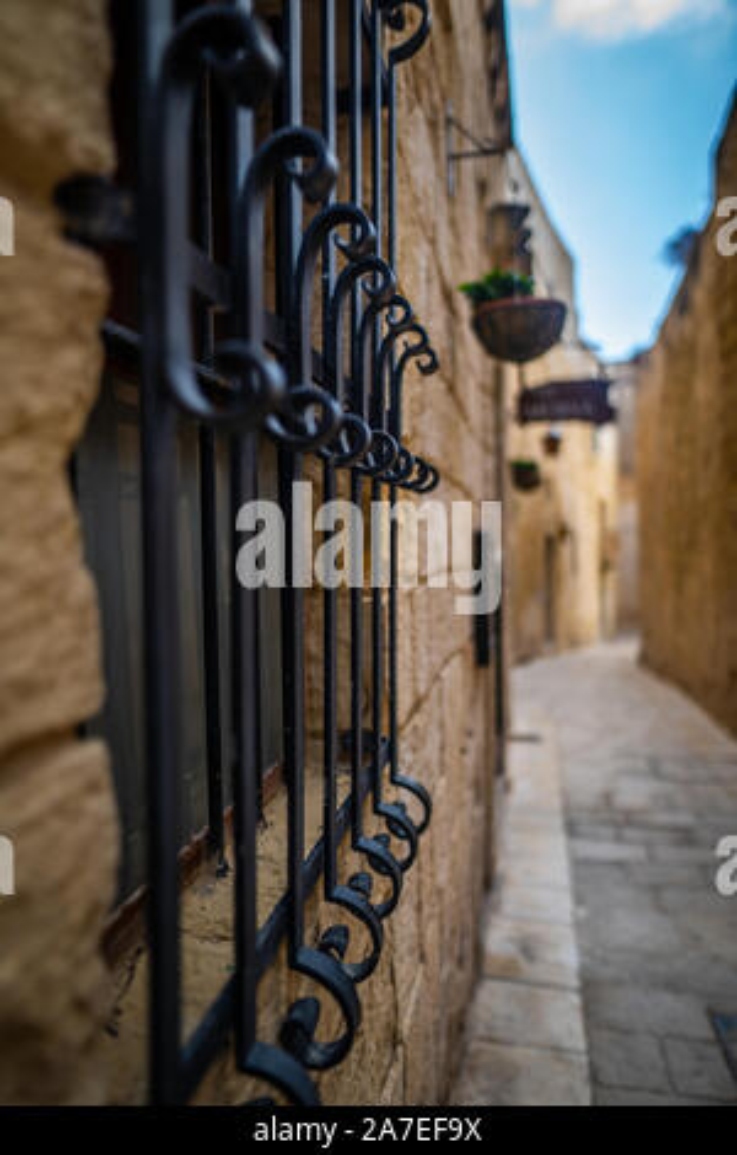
### Width of the plant pot at (x=519, y=328) greater than 0.1 m? Return a boolean.
true

### How far does the paving stone at (x=522, y=1077) sit from the plant pot at (x=519, y=328)? Use m. Just the number.
2.36

### Could you check which is nearer to the camera, the plant pot at (x=519, y=328) or the paving stone at (x=522, y=1077)?
paving stone

